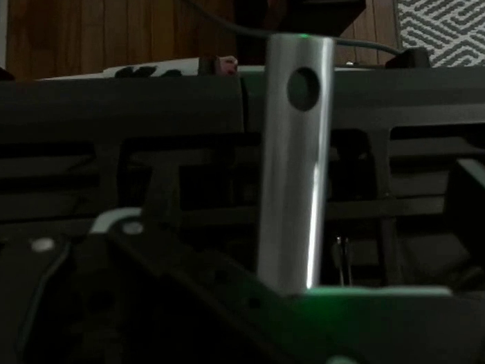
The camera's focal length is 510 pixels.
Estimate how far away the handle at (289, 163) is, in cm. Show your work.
Physical size: about 2.2 cm
Opposite edges: (261, 162), (327, 165)
Size in pixels = sqrt((327 - 261)^2 + (165 - 162)^2) = 66 px
Distance = focal length * physical size / size in pixels = 510 * 2.2 / 66 = 17.0 cm
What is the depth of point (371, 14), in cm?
136.2
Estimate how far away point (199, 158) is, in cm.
28.6
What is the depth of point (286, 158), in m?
0.171
